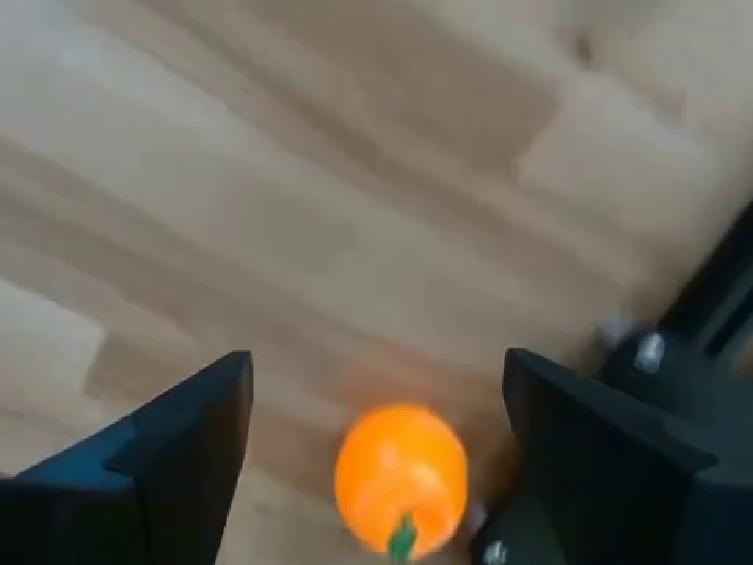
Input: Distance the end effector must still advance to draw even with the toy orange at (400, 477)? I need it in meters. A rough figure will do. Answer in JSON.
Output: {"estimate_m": 0.05}
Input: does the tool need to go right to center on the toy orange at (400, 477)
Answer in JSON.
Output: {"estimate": true}
